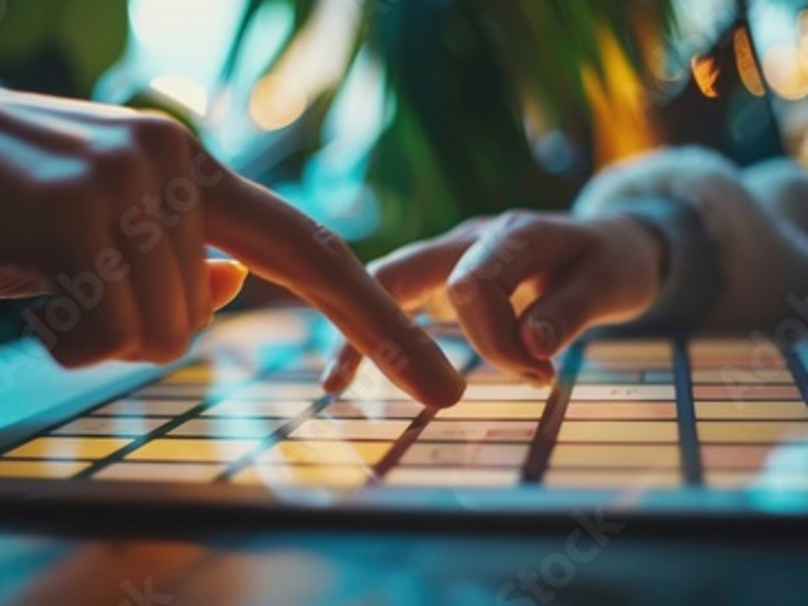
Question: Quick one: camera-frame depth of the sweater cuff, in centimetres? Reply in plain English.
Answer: 79.5 cm, roughly.

